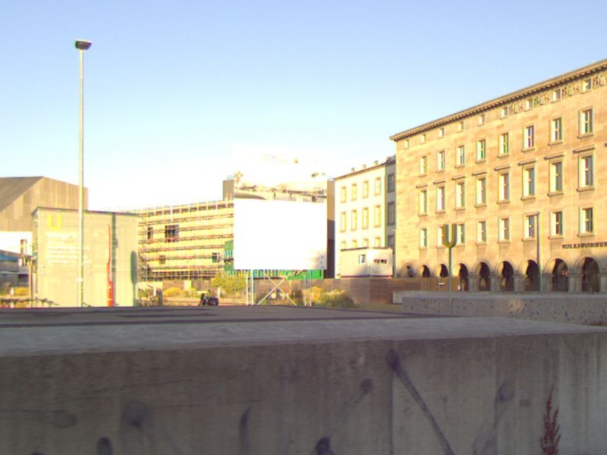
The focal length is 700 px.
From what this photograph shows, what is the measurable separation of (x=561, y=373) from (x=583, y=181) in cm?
6064

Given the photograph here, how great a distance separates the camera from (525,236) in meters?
65.4

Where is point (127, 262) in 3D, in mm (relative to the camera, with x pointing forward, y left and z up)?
(26036, 6390, -1251)

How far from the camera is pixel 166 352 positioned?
2436mm

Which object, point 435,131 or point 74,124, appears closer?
point 74,124

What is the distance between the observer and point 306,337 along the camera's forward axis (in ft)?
9.13

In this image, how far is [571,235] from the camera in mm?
60167

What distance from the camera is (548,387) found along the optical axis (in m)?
3.16

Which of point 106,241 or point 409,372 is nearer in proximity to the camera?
point 409,372

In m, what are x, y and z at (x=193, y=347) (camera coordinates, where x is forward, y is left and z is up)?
(2.51, 0.39, -0.41)

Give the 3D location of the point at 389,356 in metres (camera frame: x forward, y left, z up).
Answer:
(2.81, -0.35, -0.51)

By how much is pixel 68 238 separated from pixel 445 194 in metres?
57.6

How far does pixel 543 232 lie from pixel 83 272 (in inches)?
1910

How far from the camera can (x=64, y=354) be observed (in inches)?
90.3

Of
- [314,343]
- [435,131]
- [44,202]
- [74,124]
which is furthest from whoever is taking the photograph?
[435,131]

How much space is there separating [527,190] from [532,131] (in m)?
5.37

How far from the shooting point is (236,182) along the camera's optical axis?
27.6 meters

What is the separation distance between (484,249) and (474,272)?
3.16 meters

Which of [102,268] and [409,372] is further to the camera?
[102,268]

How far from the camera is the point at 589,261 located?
62.5 meters

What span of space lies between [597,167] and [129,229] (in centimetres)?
4487

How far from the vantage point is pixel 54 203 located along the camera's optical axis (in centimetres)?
2530

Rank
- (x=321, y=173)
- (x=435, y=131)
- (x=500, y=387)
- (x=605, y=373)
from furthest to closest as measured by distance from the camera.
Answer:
(x=435, y=131) → (x=321, y=173) → (x=605, y=373) → (x=500, y=387)
